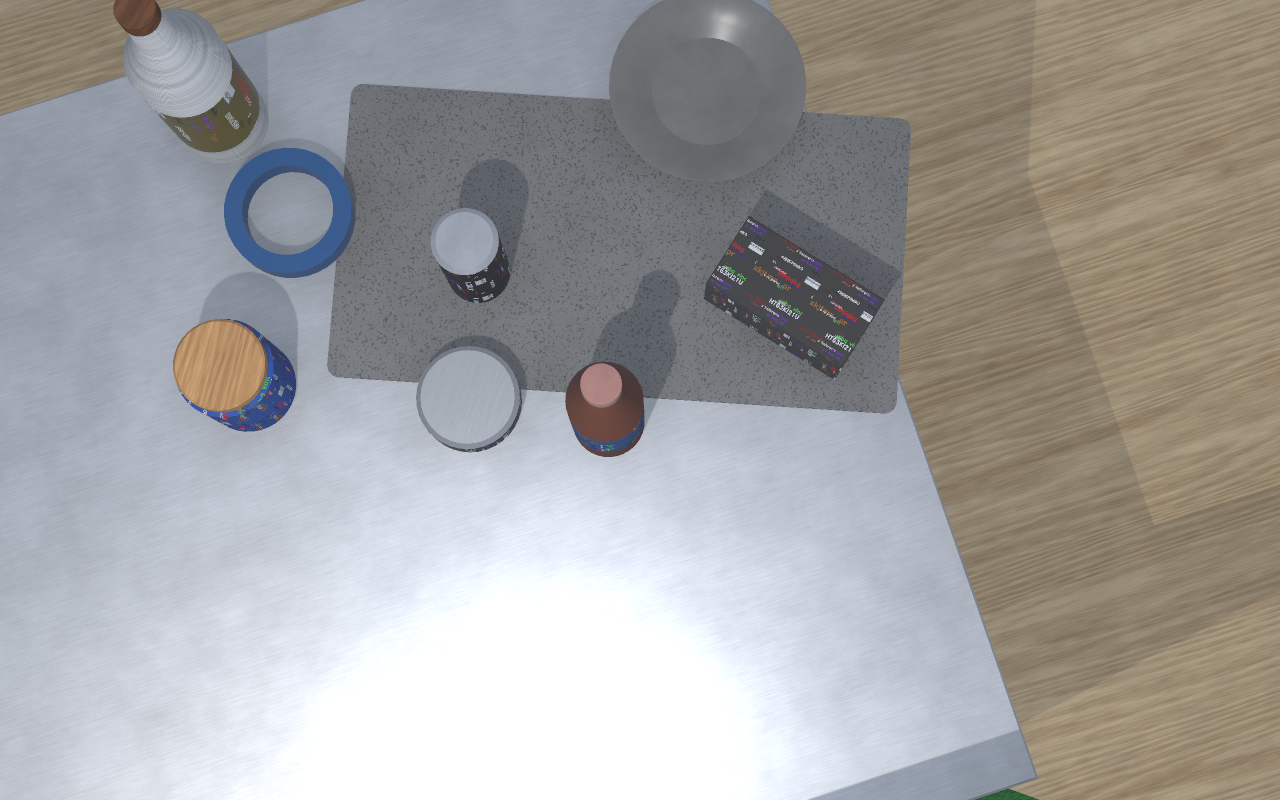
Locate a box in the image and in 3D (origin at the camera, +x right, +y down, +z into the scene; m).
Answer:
(791, 297), at (0.121, -0.082, 1.646)

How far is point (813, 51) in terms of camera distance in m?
2.678

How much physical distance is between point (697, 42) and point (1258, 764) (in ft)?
4.341

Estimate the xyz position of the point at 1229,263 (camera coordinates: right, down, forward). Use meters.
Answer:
(0.756, -0.175, 2.638)

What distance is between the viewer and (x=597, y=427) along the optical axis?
1553mm

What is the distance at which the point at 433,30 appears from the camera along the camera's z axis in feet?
5.761

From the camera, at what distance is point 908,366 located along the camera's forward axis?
262.5cm

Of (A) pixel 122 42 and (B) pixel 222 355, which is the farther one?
(A) pixel 122 42

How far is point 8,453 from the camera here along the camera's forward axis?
5.621ft

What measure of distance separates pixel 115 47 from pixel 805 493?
139.0 centimetres

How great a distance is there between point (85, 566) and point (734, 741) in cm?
55.4

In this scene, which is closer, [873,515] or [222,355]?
[222,355]

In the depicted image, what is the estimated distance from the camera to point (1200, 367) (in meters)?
2.621

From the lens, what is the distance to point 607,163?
1.738 m

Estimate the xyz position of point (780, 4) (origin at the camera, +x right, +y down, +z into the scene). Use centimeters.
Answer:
(18.4, -51.7, 268.6)

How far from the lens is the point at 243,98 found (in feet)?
5.404

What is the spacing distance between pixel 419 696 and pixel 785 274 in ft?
1.496

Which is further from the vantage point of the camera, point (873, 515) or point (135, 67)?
point (873, 515)
